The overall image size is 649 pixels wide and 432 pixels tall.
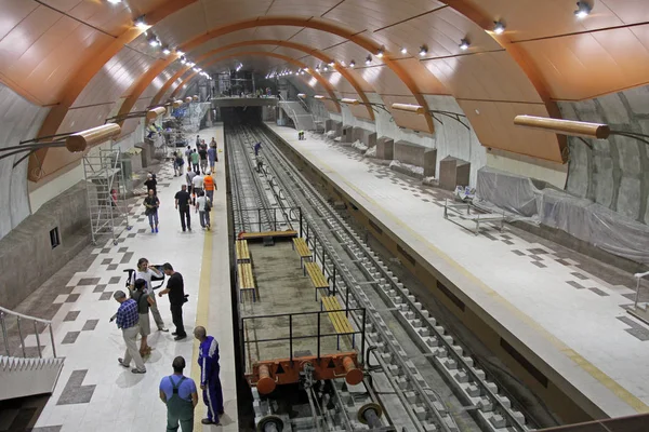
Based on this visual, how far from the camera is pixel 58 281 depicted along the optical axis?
394 inches

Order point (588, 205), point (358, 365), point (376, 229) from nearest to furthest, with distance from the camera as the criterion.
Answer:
point (358, 365) → point (588, 205) → point (376, 229)

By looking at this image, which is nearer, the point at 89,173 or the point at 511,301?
the point at 511,301

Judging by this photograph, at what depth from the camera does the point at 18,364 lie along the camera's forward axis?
564 cm

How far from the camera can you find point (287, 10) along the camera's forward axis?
54.9 ft

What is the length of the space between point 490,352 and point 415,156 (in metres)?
13.9

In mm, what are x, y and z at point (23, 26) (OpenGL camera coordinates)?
(-3955, 2492, -6566)

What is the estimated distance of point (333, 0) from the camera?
13.6m

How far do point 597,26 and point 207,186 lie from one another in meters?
11.0

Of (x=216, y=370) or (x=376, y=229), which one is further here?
(x=376, y=229)

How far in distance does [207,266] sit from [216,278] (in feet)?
2.37

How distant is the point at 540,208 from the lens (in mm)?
12797

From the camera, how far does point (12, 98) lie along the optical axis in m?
7.93

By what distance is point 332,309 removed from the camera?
8.04 meters

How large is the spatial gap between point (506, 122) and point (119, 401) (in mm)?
11678

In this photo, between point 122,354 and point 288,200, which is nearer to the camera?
point 122,354

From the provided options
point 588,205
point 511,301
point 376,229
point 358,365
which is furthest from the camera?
point 376,229

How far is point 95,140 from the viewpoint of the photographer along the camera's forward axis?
8.45 meters

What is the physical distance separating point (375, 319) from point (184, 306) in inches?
150

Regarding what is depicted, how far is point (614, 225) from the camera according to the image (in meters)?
10.3

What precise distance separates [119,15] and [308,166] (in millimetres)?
18669

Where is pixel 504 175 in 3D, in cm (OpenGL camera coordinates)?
(520, 117, -1443)

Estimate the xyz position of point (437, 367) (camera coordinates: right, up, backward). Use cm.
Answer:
(196, -263, -867)
